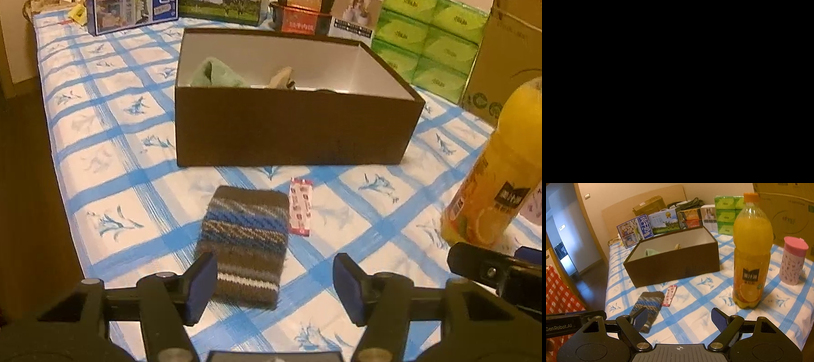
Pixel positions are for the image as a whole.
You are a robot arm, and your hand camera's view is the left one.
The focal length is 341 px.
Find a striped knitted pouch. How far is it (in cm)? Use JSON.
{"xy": [241, 244], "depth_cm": 34.0}
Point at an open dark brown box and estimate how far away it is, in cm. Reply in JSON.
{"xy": [285, 130], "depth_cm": 43.1}
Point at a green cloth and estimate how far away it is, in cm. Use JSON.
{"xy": [217, 73], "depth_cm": 52.6}
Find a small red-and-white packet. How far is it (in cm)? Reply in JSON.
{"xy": [301, 207], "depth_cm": 41.2}
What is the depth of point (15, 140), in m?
1.21
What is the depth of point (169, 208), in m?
0.39
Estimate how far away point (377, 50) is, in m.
0.80
